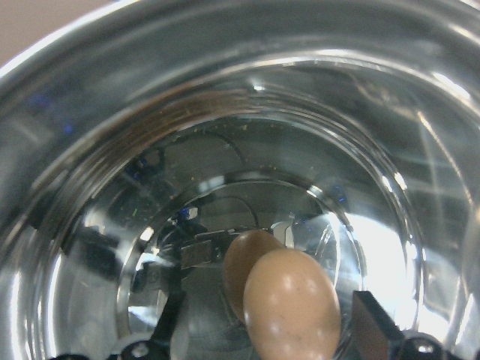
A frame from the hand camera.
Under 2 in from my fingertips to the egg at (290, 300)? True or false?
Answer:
True.
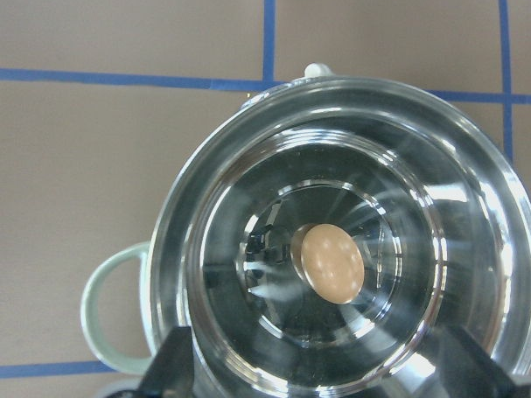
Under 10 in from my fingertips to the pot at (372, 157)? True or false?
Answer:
True.
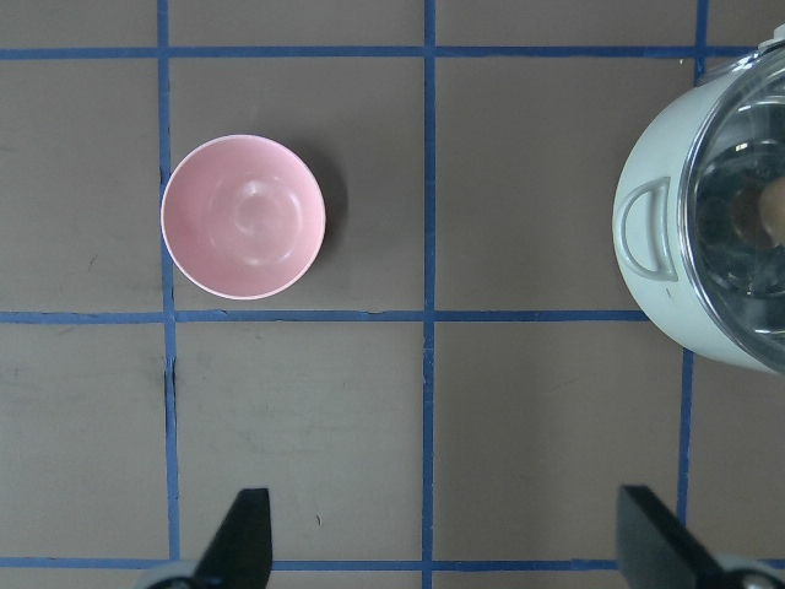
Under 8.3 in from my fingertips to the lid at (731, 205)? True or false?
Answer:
False.
